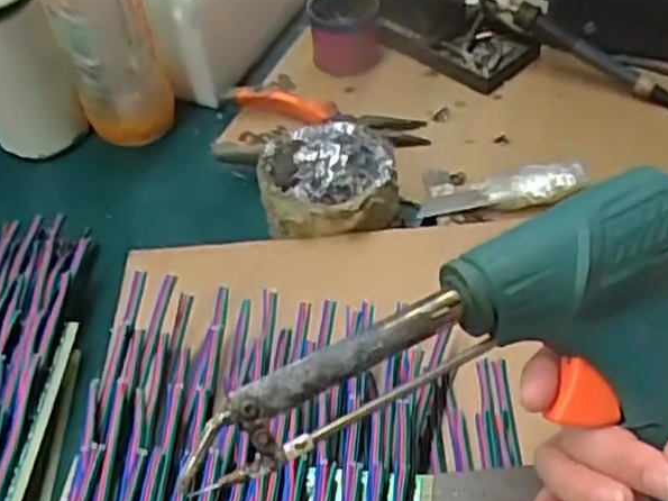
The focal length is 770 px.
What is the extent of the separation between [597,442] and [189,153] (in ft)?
1.361

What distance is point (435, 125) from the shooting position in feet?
1.989

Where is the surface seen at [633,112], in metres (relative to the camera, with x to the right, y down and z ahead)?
(0.232, -0.103, 0.606)

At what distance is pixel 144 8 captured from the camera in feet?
1.899

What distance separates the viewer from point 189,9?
612mm

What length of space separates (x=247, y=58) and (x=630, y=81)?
0.317 metres

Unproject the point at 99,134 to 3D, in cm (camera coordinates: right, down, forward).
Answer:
(-17.6, -8.3, 62.7)

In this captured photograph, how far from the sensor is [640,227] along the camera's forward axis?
0.833 ft

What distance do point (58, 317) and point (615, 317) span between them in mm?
329

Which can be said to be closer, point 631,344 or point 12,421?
point 631,344

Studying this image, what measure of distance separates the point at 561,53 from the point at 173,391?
0.439m

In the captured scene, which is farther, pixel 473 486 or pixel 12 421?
pixel 12 421

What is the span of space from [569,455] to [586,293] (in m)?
0.067

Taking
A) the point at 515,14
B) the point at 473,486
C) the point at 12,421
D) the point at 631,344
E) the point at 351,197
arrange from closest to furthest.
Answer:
the point at 631,344, the point at 473,486, the point at 12,421, the point at 351,197, the point at 515,14

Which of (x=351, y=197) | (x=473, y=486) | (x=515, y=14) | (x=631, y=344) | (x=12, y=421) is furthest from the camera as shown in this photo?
(x=515, y=14)

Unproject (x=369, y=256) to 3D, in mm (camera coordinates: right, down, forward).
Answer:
(24, 6, 488)

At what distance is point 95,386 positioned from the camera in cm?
36.8

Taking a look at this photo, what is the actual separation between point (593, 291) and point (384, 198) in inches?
9.31

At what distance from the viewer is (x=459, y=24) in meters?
0.666

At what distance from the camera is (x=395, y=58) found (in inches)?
26.60

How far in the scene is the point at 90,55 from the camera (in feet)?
1.899

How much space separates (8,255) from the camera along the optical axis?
51.2 cm

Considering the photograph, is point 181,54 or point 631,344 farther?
point 181,54
